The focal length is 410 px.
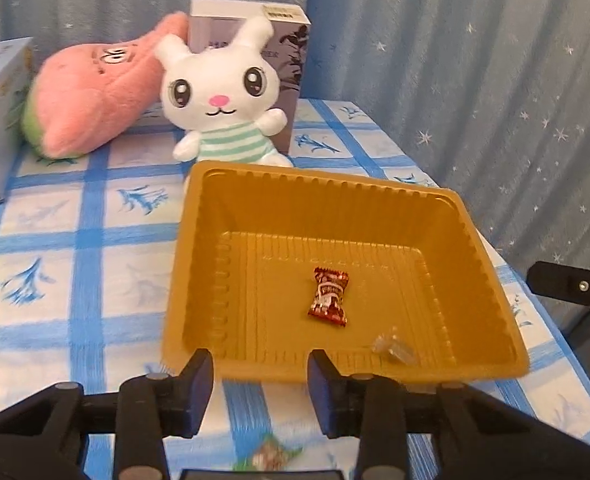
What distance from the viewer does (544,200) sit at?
0.93 meters

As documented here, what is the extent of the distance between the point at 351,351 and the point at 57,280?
0.27 m

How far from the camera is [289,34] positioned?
0.43 m

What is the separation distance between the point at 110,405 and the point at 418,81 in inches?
28.89

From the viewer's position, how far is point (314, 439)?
275 mm

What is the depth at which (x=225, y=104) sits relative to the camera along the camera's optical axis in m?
0.39

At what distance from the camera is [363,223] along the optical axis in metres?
0.42

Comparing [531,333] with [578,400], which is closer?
[578,400]

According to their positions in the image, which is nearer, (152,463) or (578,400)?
(152,463)

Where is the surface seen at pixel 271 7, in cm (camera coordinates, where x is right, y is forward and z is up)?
(-2.3, 43.8, 27.6)

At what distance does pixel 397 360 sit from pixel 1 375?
32.1 centimetres

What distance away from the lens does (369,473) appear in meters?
0.06

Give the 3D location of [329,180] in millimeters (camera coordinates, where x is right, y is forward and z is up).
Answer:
(33, 389, 56)

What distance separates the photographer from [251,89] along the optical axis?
0.39 meters

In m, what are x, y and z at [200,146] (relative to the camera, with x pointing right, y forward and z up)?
(-0.096, 0.414, 0.097)

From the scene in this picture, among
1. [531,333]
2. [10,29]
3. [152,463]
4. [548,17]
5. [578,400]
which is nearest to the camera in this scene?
[152,463]

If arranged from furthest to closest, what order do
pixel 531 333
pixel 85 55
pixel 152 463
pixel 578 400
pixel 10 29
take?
pixel 10 29 > pixel 85 55 > pixel 531 333 > pixel 578 400 > pixel 152 463

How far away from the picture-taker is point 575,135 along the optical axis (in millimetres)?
792

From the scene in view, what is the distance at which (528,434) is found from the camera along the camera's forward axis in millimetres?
66

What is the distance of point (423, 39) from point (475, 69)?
128 mm

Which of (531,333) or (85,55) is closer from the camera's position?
(531,333)

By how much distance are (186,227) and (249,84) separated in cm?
16.7

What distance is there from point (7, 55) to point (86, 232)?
29.6 cm
